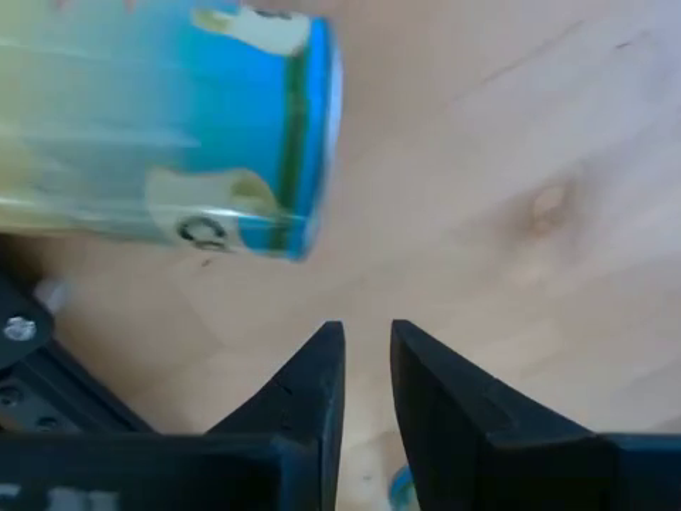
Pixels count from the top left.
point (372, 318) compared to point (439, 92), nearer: Point (439, 92)
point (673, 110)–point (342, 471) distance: 23.3 cm
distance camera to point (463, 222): 19.3 cm
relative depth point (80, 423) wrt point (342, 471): -7.5 cm
